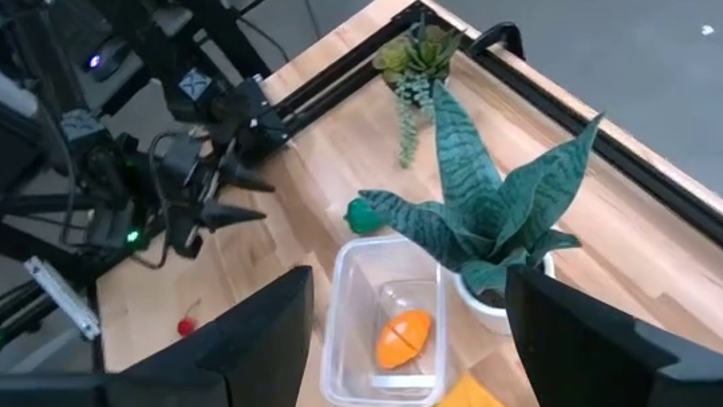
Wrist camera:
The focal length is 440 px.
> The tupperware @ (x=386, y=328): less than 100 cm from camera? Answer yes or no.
yes
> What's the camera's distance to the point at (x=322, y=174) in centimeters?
67.3
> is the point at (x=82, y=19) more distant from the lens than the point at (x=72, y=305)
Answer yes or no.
yes
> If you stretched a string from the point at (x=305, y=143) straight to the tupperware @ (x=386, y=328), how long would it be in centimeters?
35.9
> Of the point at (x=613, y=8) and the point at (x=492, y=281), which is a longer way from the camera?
point at (x=613, y=8)
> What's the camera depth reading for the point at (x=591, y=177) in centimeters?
50.5
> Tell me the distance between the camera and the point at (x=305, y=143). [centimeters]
72.2
